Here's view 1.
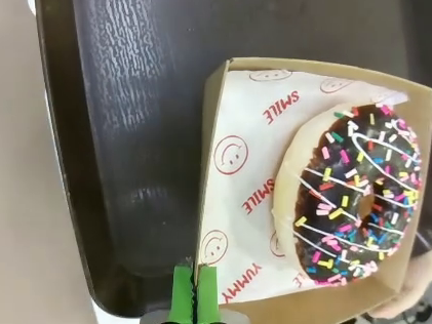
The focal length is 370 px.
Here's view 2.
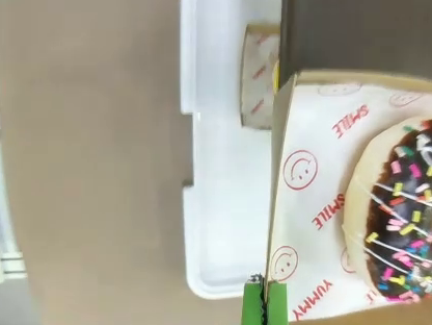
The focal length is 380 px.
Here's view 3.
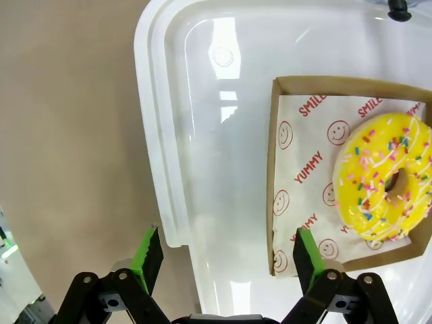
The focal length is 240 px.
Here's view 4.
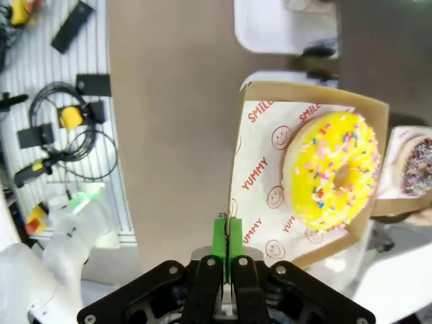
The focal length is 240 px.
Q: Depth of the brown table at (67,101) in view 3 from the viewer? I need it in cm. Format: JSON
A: {"estimate_cm": 17.4}
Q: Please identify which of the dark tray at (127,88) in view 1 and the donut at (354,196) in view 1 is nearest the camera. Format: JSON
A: {"estimate": "donut"}
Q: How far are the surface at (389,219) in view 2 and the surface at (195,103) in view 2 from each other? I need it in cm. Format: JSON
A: {"estimate_cm": 36.0}
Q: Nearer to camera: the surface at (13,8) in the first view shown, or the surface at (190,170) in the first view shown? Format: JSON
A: {"estimate": "surface at (190,170) in the first view shown"}
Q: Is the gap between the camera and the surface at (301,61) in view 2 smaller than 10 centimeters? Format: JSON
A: {"estimate": false}
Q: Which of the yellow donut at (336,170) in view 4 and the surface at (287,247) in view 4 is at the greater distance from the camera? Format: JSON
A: {"estimate": "surface at (287,247) in view 4"}
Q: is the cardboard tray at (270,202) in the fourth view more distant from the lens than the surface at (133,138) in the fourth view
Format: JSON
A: {"estimate": false}
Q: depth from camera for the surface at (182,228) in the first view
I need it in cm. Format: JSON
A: {"estimate_cm": 26.2}
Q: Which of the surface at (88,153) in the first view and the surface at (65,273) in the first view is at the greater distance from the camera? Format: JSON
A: {"estimate": "surface at (65,273) in the first view"}
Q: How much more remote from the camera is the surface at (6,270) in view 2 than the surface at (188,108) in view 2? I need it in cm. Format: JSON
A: {"estimate_cm": 20.1}
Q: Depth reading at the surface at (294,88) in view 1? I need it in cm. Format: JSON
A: {"estimate_cm": 15.6}
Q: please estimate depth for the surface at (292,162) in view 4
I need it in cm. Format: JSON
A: {"estimate_cm": 14.3}
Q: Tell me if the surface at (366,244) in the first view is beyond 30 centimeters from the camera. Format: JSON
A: {"estimate": false}
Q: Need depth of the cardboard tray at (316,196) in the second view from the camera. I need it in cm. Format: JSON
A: {"estimate_cm": 15.2}
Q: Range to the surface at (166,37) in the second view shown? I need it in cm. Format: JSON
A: {"estimate_cm": 46.5}
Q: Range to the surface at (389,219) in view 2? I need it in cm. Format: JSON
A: {"estimate_cm": 14.8}
